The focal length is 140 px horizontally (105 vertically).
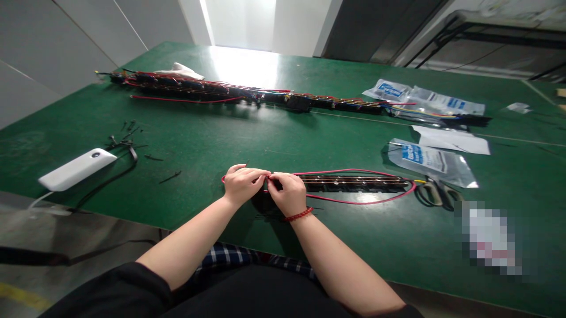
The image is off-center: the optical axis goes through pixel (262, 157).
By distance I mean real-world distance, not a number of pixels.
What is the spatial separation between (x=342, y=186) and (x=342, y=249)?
178mm

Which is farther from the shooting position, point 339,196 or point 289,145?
point 289,145

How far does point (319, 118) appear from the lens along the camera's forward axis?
1.811 feet

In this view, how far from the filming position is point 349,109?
576 mm

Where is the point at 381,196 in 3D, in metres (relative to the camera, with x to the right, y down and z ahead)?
(0.315, 0.136, 0.376)

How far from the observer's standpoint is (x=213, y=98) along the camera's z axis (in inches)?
23.03

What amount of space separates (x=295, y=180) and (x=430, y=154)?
1.486 ft

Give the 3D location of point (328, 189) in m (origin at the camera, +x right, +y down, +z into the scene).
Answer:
(0.172, 0.108, 0.373)

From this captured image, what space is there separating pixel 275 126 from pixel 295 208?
1.210 feet

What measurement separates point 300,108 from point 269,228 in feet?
1.773

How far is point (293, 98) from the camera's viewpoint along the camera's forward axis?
545mm

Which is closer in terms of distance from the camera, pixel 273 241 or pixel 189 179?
pixel 273 241

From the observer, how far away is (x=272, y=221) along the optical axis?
1.100 feet

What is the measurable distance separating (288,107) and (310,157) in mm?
312

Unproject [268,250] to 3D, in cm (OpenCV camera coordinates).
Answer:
(1.2, 26.3, 30.5)

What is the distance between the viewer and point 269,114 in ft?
1.844

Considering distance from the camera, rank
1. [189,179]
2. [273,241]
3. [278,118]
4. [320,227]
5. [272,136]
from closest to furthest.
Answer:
1. [320,227]
2. [273,241]
3. [189,179]
4. [272,136]
5. [278,118]

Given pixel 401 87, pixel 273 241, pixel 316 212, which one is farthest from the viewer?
pixel 401 87

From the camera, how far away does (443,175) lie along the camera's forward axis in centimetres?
40.3

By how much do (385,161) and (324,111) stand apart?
0.325 meters

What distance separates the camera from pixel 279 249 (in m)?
0.305

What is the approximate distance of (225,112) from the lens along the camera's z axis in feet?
1.852
